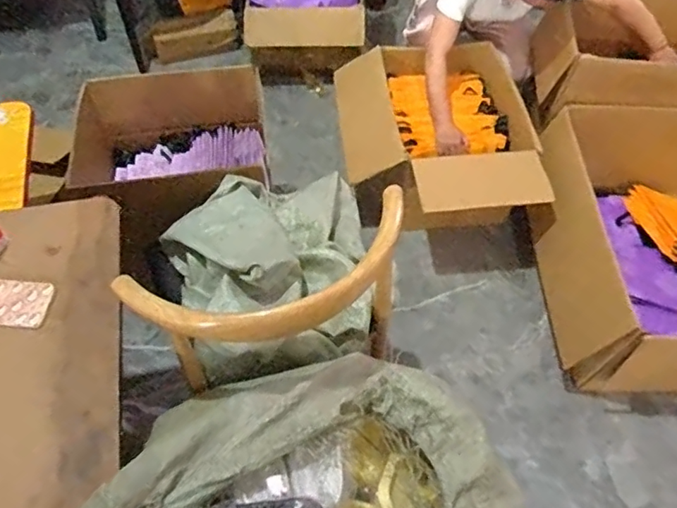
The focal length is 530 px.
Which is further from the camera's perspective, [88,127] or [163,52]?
[163,52]

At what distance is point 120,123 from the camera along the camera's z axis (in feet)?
4.60

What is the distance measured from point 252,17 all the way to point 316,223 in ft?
3.65

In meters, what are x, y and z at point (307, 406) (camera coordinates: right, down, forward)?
(-0.050, 0.243, 0.836)

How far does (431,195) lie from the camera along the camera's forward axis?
4.748ft

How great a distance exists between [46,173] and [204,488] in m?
0.93

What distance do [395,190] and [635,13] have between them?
1.17 metres

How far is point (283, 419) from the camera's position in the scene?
32.11 inches

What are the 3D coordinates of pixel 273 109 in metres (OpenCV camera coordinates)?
(-0.248, -0.551, 1.996)

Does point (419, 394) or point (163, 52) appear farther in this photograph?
point (163, 52)

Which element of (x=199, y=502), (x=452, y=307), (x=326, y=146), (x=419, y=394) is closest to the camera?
(x=199, y=502)

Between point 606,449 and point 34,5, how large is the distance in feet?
8.04

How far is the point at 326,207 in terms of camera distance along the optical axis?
116.9 centimetres

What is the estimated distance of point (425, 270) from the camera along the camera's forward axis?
1.65 m

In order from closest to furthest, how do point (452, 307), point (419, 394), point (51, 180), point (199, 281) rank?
1. point (419, 394)
2. point (199, 281)
3. point (51, 180)
4. point (452, 307)

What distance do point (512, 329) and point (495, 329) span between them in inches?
1.80

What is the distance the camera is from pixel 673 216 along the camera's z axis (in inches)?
62.70

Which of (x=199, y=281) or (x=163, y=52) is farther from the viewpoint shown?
(x=163, y=52)

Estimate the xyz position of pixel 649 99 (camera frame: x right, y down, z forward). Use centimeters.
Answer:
(89.4, -44.4, 153.2)

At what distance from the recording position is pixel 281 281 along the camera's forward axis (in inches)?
39.51

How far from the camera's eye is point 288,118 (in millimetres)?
1941

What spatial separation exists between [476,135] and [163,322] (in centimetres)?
120.7

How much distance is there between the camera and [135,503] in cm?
66.8
